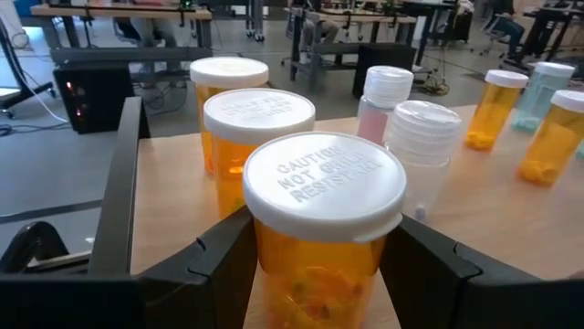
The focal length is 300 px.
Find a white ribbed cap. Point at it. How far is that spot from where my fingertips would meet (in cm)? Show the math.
Where the fingertips would meet: at (321, 218), depth ≈ 11.0 cm
White ribbed cap: at (388, 80), depth ≈ 20.0 cm
Forward = object depth - fingertip depth = 20.0 - 11.0 = 9.0 cm
Right of the fingertips ≈ 5.4 cm
Down from the fingertips ≈ -7.7 cm
Distance = √(forward² + right² + down²) = √(9.0² + 5.4² + (-7.7)²) = 13.0 cm
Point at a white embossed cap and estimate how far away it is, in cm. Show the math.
Pixel: (325, 178)
Opposite edges: (244, 186), (405, 186)
Size in pixels = 405 - 244 = 161 px
Physical size ≈ 4.3 cm
Depth = focal length · physical size / size in pixels = 300 · 4.3 / 161 = 8.0 cm
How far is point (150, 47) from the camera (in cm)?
267.2
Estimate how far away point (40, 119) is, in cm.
251.5
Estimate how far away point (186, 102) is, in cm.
294.0
